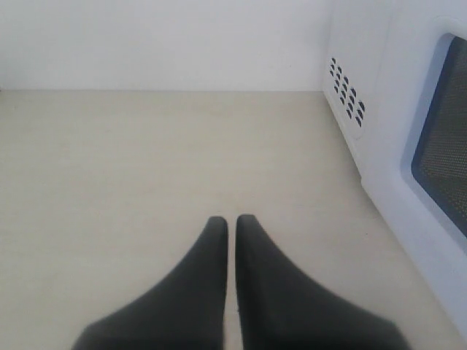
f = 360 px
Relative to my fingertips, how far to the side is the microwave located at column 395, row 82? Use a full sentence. Relative to the jaws, the side-to-side position of the microwave is 15.4 cm to the right.
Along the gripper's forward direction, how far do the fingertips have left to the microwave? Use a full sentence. Measured along the approach axis, the fingertips are short of the microwave by 25.0 cm.
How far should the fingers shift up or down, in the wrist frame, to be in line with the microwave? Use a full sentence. On the wrist cam picture, the microwave is away from where the fingers aim, vertically, by 1.9 cm up.
